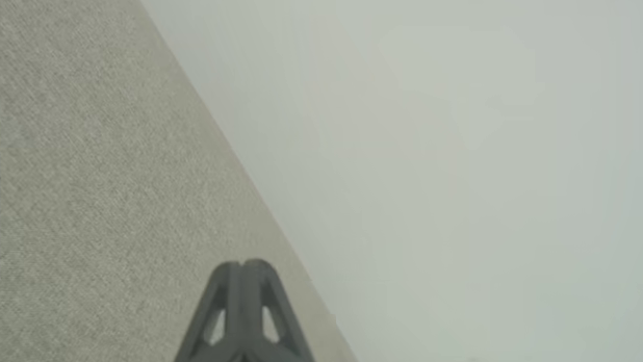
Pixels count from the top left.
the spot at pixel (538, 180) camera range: 71 cm.
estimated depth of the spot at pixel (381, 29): 61 cm.
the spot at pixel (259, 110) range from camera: 66 cm.
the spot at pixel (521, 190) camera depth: 72 cm.
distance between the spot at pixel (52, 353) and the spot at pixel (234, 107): 50 cm.
